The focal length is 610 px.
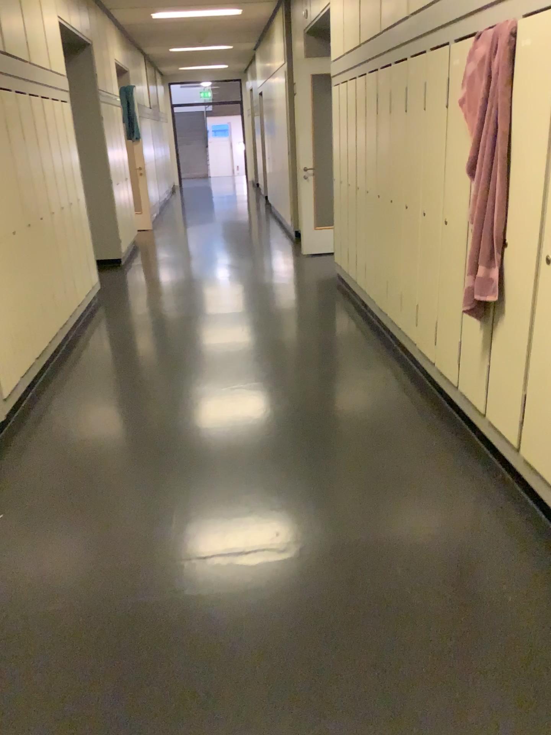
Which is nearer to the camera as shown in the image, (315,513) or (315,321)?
(315,513)

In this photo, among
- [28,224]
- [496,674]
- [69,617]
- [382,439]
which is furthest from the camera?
[28,224]

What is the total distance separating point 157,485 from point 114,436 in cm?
60

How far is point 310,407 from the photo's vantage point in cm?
336

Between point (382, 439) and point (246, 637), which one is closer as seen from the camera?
point (246, 637)

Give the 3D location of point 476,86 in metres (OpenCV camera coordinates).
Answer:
(0.80, -1.08, 2.41)

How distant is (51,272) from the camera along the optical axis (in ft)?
13.8

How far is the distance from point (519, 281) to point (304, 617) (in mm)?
1419

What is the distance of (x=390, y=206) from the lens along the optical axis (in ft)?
12.8

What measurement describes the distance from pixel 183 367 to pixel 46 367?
3.11ft

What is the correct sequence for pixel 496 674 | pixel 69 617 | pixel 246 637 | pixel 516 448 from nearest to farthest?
1. pixel 496 674
2. pixel 246 637
3. pixel 69 617
4. pixel 516 448

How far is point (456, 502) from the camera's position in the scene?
96.8 inches

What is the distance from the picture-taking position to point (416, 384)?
11.8 ft

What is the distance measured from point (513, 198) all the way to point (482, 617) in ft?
4.84

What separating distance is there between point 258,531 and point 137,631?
606 millimetres

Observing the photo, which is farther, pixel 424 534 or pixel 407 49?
pixel 407 49

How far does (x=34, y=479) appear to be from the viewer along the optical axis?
9.27ft

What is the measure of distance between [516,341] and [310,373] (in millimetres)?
1665

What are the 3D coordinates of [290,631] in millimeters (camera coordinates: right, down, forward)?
(48, 835, 1865)

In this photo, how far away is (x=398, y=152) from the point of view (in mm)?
3635

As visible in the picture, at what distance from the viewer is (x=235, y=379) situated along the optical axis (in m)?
3.79

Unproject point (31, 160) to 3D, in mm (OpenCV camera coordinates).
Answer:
(-1591, -1302, 3986)

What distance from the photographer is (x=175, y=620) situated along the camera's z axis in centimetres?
194
